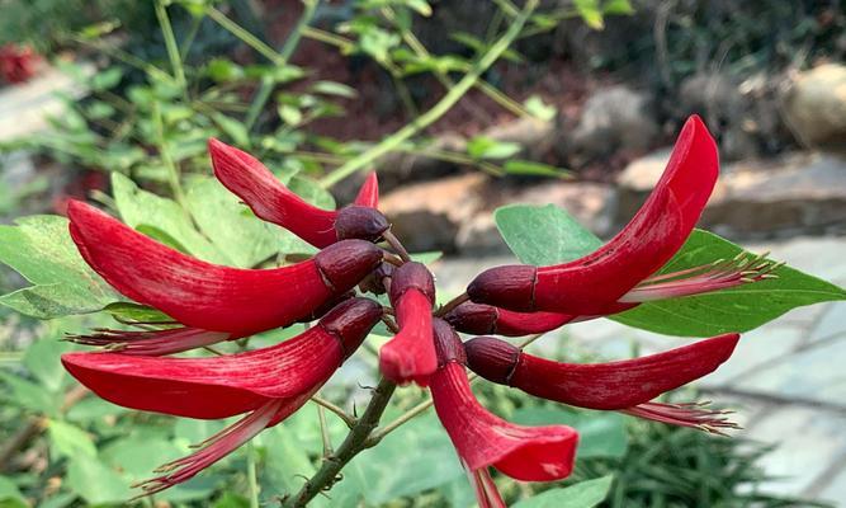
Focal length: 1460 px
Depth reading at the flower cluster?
25.3 cm
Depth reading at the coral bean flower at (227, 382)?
24.4 cm
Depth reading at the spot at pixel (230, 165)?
27.2 cm
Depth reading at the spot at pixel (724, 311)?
27.3 cm
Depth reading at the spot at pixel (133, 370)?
23.8 cm
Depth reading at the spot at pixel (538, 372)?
26.9 cm
